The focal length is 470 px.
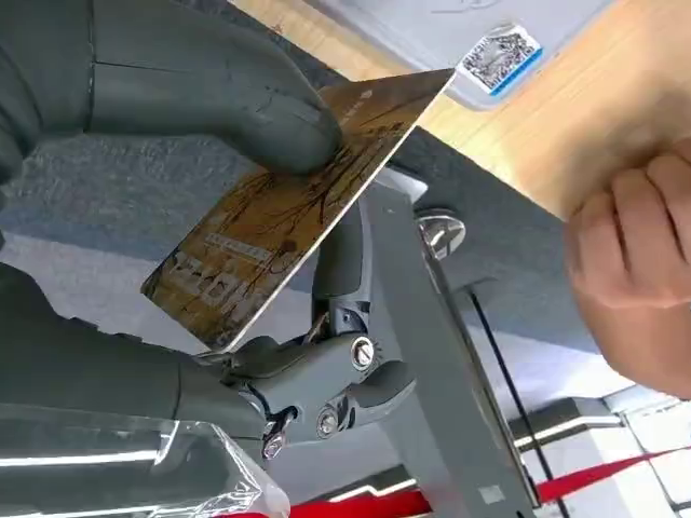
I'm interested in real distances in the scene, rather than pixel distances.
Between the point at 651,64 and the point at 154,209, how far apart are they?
1.248 meters

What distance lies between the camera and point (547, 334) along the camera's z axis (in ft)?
9.628

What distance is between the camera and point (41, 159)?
1.052 meters

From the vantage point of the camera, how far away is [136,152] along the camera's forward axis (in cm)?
110.1

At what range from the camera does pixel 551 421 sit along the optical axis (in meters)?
4.551

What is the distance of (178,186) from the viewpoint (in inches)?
47.96

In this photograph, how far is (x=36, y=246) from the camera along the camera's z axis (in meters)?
1.288

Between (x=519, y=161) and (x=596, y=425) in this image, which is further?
(x=596, y=425)

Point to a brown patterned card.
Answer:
[290,216]

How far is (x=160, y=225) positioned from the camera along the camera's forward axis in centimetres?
132.8

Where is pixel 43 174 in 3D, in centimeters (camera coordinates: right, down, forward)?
(-73.7, -20.7, 109.1)

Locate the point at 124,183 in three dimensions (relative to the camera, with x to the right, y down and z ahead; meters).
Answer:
(-0.571, -0.194, 1.172)

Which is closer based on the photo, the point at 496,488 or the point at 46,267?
the point at 496,488

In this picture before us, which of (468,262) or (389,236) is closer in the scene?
(389,236)

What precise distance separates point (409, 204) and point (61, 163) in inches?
36.62

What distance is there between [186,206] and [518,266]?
4.735ft

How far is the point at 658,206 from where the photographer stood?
0.738ft

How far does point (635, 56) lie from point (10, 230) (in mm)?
1447
